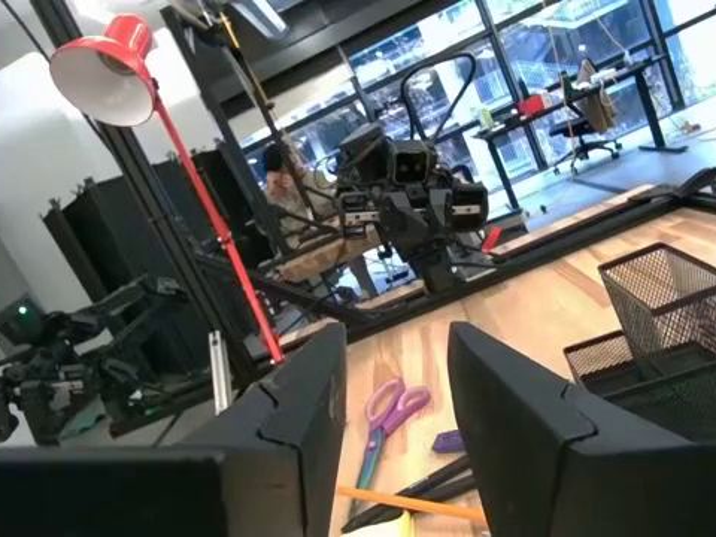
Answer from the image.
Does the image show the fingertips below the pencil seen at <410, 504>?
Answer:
No
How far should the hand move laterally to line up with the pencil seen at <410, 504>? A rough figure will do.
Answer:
28 millimetres to the right
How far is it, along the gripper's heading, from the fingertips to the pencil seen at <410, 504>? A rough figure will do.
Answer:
194 millimetres
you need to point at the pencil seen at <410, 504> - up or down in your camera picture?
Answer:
Down
